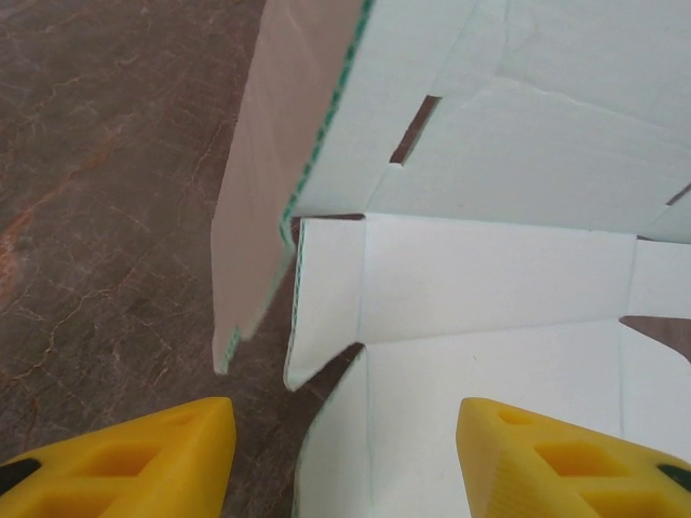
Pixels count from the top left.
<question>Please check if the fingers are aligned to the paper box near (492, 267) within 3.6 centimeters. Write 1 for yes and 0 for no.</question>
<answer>0</answer>
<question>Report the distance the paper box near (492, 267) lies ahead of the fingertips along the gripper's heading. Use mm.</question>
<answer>about 68 millimeters</answer>
